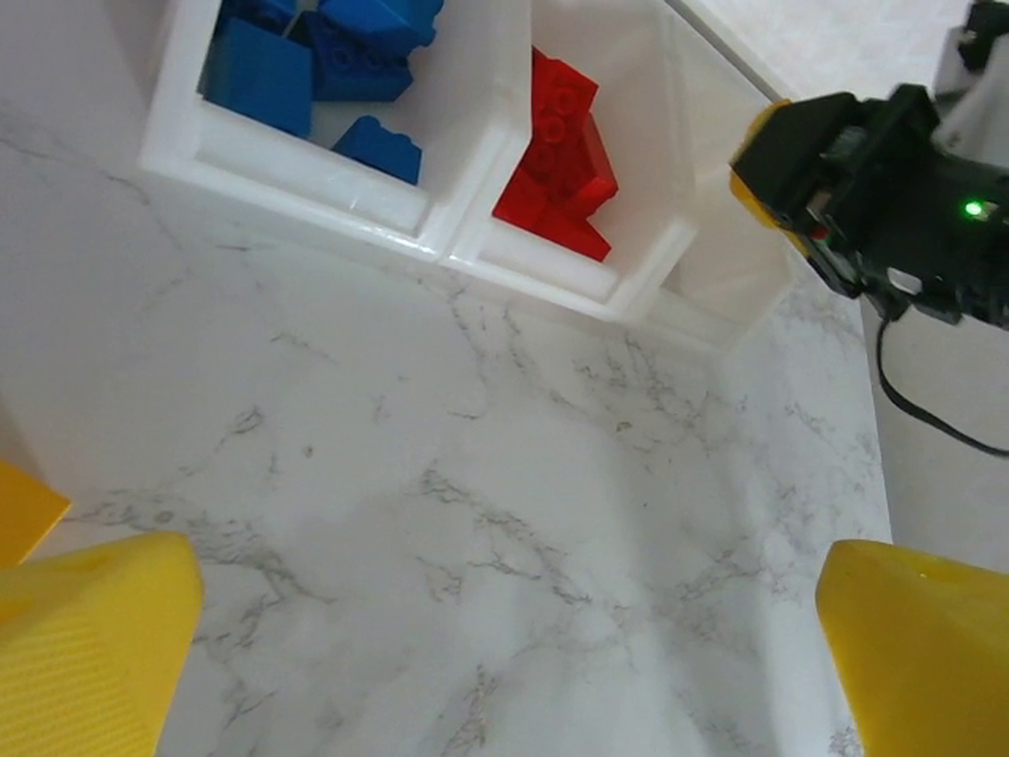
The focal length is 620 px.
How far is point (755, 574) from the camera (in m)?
0.444
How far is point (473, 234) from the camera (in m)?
0.275
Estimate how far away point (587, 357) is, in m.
0.373
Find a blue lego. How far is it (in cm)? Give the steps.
Location: (369, 142)
Endpoints: (347, 131), (419, 162)
Size in pixels = √((419 - 347)² + (162 - 131)²) = 78 px
Actual size ≈ 3.3 cm
Distance = focal length × actual size / size in pixels = 620 × 3.3 / 78 = 26.2 cm
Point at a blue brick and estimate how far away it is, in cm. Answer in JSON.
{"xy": [260, 71], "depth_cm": 23.4}
